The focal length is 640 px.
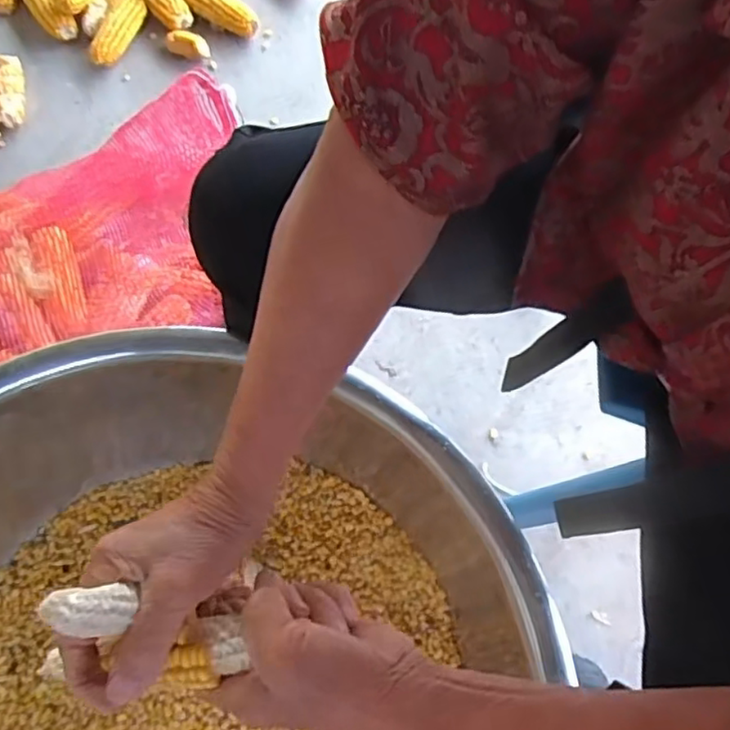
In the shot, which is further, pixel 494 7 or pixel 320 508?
pixel 320 508

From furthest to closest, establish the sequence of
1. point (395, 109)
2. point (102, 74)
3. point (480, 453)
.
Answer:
point (102, 74)
point (480, 453)
point (395, 109)

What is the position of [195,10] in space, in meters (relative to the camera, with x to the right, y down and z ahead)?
(-0.271, -0.567, 1.044)

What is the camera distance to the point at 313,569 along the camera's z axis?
701mm

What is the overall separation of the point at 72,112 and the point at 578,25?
95.3cm

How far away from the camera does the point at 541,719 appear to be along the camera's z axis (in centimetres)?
28.8

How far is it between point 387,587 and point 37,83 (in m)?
0.903

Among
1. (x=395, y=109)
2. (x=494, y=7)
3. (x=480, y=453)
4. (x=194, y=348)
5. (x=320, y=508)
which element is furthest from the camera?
(x=480, y=453)

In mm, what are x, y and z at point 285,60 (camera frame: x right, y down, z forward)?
(-127, -486, 1039)

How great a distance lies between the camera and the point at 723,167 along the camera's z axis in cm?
21.7

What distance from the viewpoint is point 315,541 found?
0.712 m

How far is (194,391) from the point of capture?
0.743 meters

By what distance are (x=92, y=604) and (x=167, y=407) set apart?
0.453 metres

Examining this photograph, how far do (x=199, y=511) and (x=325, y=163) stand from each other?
0.198 meters

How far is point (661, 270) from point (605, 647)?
619 mm

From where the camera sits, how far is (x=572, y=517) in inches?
20.49

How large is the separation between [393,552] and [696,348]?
1.664 feet

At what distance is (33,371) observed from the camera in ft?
2.065

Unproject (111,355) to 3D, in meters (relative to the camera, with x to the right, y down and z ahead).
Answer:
(-0.255, -0.009, 0.644)

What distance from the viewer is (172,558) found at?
1.061ft

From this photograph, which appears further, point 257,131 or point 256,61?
point 256,61

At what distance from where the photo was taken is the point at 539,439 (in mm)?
832

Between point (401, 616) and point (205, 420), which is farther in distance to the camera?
point (205, 420)
